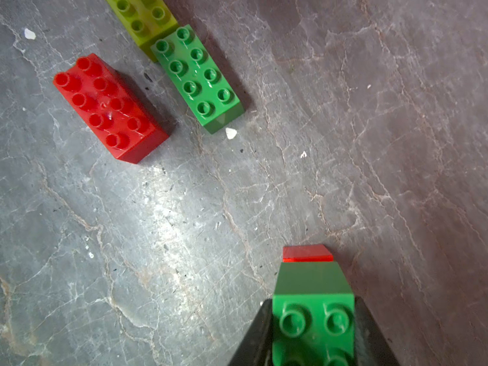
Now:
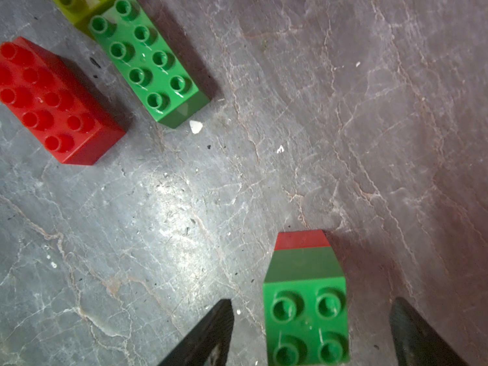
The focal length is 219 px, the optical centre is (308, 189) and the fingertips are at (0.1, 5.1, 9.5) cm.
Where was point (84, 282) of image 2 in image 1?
[118, 272]
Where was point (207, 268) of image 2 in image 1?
[234, 261]
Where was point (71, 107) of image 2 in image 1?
[131, 111]
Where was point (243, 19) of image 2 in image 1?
[274, 47]
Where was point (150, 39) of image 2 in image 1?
[202, 59]
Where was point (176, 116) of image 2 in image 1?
[216, 123]
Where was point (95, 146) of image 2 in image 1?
[145, 145]
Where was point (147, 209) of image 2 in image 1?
[184, 204]
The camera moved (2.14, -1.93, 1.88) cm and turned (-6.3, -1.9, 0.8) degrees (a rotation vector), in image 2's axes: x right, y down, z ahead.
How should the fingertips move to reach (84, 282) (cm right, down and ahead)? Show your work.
Match in image 1: (118, 272)
Lens distortion: small
With the camera's turn undone = (118, 272) rotated by (6.3, 1.9, -0.8) degrees = (137, 246)
Shift in x = 137 - 84 = 53 px
Pixels from centre = 137 - 308 = -171 px
Depth = (focal length * move right - pixels from centre * move ahead) / shift = (219 * 2.14 - (-171) * 1.88) / 53 = (468.66 - (-321.48)) / 53 = 790.14 / 53 = 14.9 cm
Right of the camera ≈ -15.3 cm
Down from the camera ≈ 5.9 cm
From the fingertips = (right, down, depth) - fingertips = (-15.3, 5.9, 14.9) - (0.1, 5.1, 9.5) = (-15.4, 0.8, 5.4) cm
If I closed now, would that point be between the fingertips? no
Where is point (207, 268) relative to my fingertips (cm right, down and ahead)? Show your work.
Match in image 1: (234, 261)
Lens distortion: small
With the camera's turn undone = (234, 261) rotated by (6.3, 1.9, -0.8) degrees = (245, 235)
Shift in x = 245 - 207 = 38 px
Pixels from centre = 245 - 308 = -63 px
Depth = (focal length * move right - pixels from centre * move ahead) / shift = (219 * 2.14 - (-63) * 1.88) / 38 = (468.66 - (-118.44)) / 38 = 587.1 / 38 = 15.5 cm
Right of the camera ≈ -7.2 cm
Down from the camera ≈ 5.2 cm
From the fingertips = (right, down, depth) - fingertips = (-7.2, 5.2, 15.5) - (0.1, 5.1, 9.5) = (-7.3, 0.1, 6.0) cm
If I closed now, would that point be between the fingertips? no
